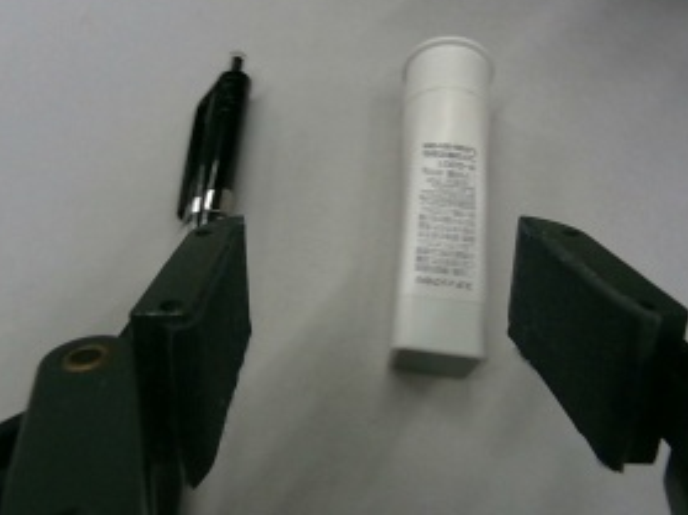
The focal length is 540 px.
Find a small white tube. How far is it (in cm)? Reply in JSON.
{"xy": [447, 72], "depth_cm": 14.4}
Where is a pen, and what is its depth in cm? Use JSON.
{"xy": [208, 176], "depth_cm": 14.6}
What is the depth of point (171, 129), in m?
0.167
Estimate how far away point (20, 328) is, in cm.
13.3
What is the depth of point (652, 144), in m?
0.165
